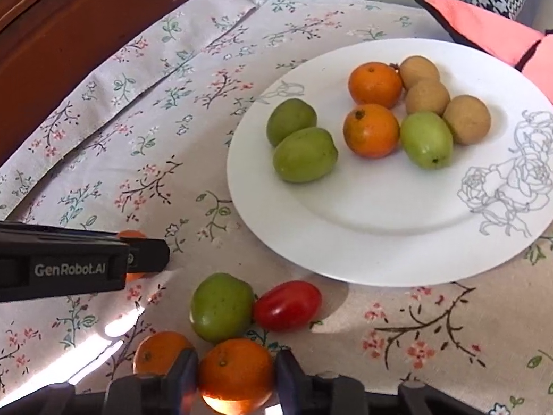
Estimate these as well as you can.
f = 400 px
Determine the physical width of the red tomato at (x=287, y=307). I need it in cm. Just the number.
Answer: 2.0
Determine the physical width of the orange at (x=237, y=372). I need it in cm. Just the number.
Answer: 2.8
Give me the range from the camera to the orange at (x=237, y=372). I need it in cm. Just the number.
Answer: 13.0
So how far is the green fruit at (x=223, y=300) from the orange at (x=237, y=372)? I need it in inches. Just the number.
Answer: 2.0
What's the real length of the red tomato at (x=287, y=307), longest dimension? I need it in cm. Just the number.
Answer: 3.1
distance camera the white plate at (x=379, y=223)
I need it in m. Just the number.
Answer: 0.184
